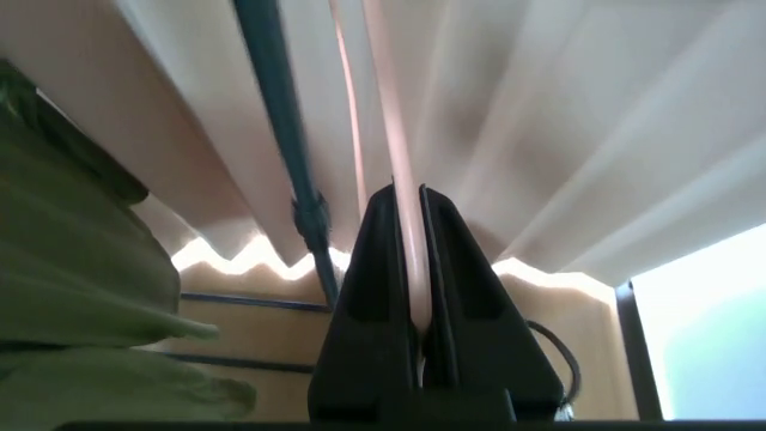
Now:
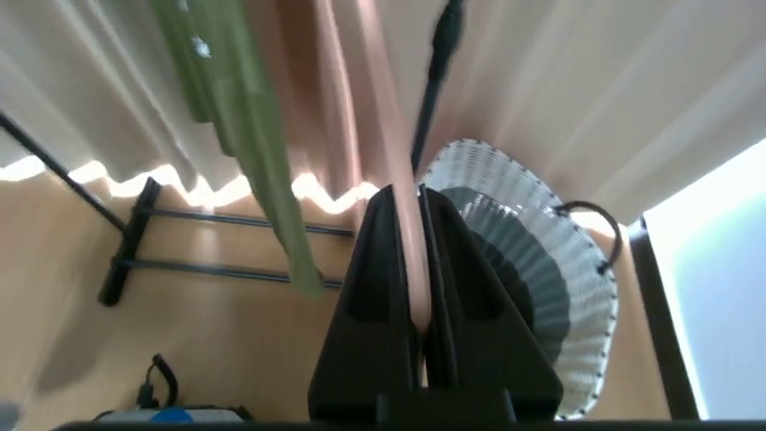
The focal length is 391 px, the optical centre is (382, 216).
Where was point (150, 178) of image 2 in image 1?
hidden
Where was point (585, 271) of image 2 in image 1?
hidden
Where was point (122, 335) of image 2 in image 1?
out of view
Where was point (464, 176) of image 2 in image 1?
hidden
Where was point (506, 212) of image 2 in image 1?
hidden
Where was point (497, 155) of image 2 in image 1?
hidden
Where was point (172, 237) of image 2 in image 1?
hidden
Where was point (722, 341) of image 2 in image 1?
out of view
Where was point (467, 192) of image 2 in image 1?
hidden
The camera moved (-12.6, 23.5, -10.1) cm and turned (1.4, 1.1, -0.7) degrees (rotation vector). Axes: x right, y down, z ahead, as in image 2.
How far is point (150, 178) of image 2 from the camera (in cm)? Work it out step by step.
Match in image 1: hidden, so can't triangulate
Estimated depth ≈ 115.3 cm
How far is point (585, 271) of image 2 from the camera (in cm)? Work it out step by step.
Match in image 1: hidden, so can't triangulate
Estimated depth ≈ 77.6 cm
